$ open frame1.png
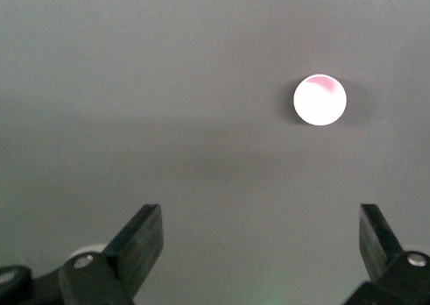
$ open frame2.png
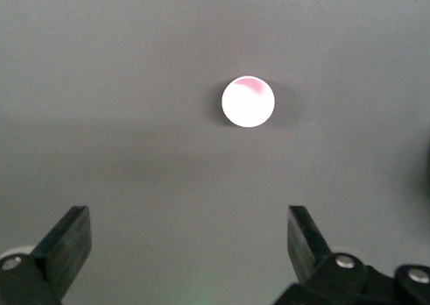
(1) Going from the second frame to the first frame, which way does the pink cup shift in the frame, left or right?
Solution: right
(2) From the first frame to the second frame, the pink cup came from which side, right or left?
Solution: right
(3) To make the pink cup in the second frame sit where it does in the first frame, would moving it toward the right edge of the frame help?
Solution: yes
